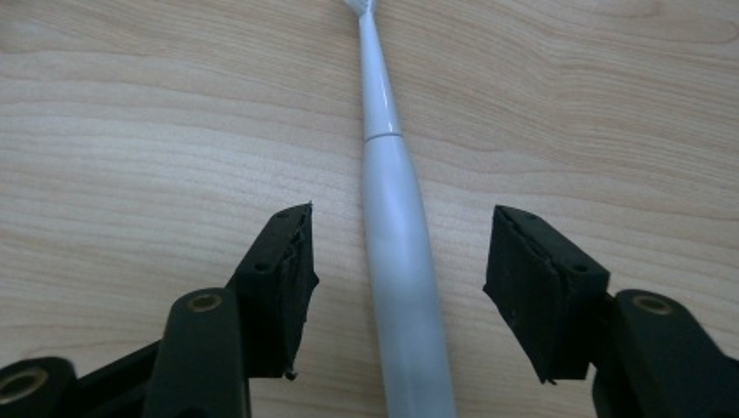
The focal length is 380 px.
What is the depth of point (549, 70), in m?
0.178
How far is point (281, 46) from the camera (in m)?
0.171
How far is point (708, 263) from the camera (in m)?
0.169
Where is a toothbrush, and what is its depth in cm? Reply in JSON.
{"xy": [419, 394], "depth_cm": 13.1}
